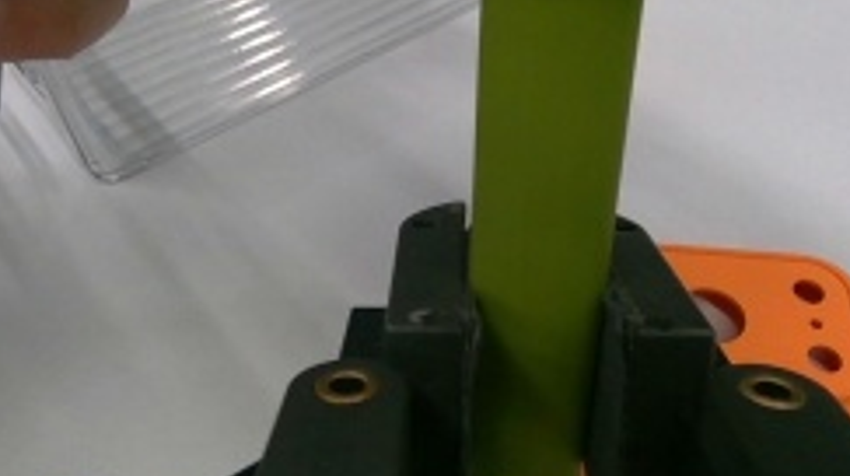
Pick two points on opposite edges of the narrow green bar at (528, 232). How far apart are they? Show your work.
Real span ≈ 1.4 cm
Edges: (475, 230), (611, 236)
Apparent span = √((611 − 475)² + (236 − 230)²) = 136 px
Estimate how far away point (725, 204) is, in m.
0.233
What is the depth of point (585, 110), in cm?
7.4
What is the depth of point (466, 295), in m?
0.079
